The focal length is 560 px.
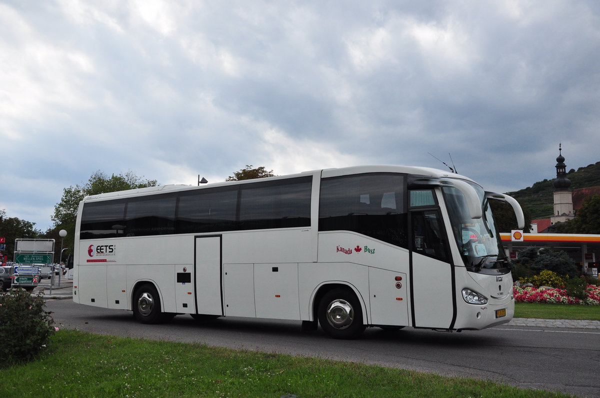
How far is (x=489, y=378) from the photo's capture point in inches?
293

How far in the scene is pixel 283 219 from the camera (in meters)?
12.4

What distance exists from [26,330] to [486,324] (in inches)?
306

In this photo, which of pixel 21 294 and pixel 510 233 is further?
pixel 510 233

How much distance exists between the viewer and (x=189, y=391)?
21.2ft

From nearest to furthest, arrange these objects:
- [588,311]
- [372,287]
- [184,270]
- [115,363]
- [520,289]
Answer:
[115,363] < [372,287] < [184,270] < [588,311] < [520,289]

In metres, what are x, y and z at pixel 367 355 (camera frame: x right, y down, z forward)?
(1.14, 2.67, 9.48)

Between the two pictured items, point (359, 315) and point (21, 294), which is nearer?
point (21, 294)

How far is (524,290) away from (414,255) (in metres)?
13.8

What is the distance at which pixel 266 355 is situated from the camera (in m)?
8.55

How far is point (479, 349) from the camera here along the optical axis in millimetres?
10211

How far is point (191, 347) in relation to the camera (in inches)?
370

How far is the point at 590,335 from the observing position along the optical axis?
12203 millimetres

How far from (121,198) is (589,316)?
13.8 metres

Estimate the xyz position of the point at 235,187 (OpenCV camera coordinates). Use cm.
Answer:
(-155, -29, 1334)

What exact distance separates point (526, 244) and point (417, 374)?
177 feet

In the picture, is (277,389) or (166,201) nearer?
(277,389)

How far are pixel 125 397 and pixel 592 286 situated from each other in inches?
783

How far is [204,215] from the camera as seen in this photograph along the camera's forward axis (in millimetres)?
13875

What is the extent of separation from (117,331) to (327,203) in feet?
19.6

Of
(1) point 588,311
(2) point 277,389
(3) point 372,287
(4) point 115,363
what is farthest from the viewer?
(1) point 588,311

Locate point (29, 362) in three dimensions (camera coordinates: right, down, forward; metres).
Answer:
(-4.14, 2.51, 8.52)

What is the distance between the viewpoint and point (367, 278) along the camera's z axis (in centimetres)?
1096
